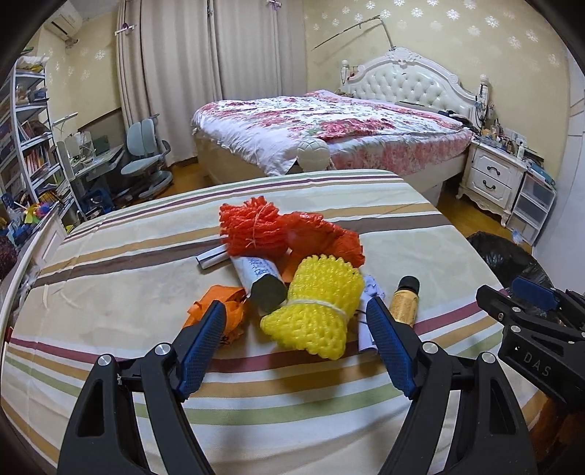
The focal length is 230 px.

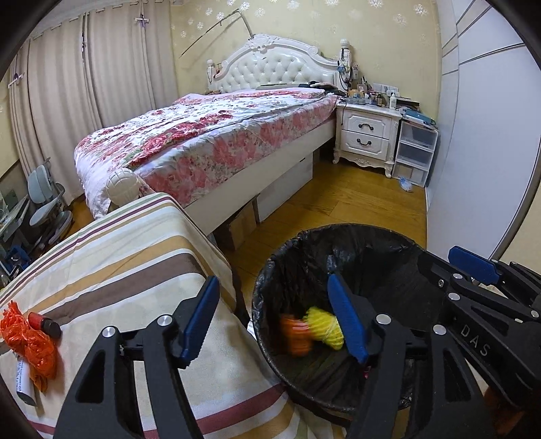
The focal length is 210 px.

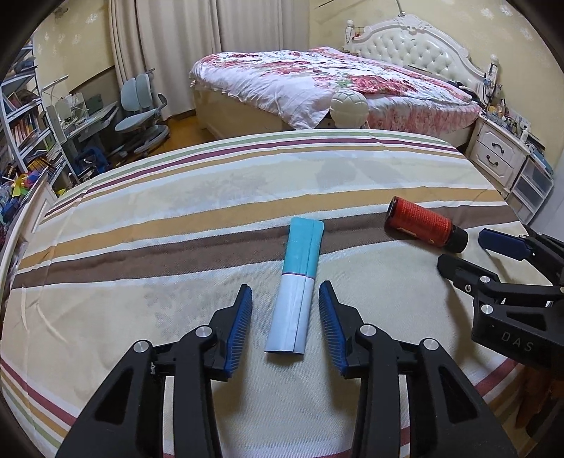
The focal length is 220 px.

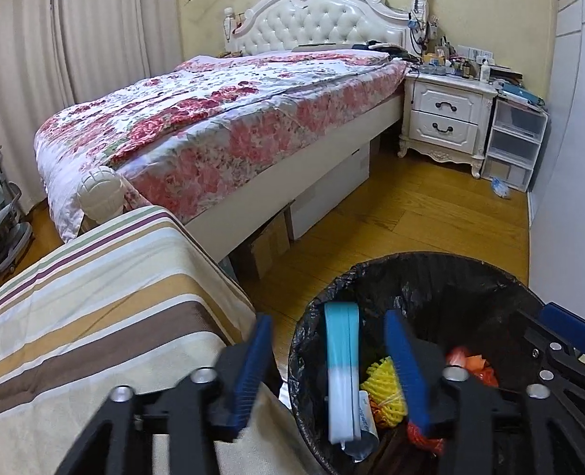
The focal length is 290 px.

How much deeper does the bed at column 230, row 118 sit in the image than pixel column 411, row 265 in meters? 0.368 meters more distance.
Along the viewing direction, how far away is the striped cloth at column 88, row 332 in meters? Approximately 0.175 meters.
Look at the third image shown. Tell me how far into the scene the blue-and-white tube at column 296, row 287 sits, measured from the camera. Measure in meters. I'd say 0.118 meters.
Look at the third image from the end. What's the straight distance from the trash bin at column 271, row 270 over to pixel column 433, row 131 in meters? Roughly 1.682 meters.
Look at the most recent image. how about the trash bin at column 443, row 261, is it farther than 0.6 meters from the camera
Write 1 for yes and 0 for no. 0
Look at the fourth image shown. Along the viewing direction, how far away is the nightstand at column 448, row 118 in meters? I'd estimate 1.363 meters.
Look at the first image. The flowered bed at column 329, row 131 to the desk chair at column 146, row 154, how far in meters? 2.124 meters
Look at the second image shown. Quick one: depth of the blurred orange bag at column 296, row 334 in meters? About 0.251 meters.
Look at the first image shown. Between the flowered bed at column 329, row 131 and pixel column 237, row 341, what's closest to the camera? Pixel column 237, row 341 is nearer.
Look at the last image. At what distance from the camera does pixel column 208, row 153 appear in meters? That's 0.638 meters.
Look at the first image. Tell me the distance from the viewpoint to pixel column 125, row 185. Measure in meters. Roughly 2.017 meters from the viewpoint.
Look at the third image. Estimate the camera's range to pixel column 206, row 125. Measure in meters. The camera is 1.672 meters from pixel column 206, row 125.
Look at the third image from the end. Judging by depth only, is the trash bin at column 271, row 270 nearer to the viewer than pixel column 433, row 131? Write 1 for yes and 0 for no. 1
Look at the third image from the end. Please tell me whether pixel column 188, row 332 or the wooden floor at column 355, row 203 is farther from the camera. Looks like the wooden floor at column 355, row 203.
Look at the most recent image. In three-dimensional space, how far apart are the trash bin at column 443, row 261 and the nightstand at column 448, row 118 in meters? The distance is about 1.457 meters.
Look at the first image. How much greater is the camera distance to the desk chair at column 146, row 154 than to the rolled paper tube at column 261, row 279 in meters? The desk chair at column 146, row 154 sits 1.683 meters further back.
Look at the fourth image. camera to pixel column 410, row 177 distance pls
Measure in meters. Close to 1.510 meters.
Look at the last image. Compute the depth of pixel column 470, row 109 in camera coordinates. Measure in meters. The depth is 1.251 meters.
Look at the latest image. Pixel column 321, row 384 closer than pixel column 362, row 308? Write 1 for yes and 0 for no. 1
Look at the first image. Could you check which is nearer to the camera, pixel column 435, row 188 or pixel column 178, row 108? Pixel column 435, row 188 is closer.
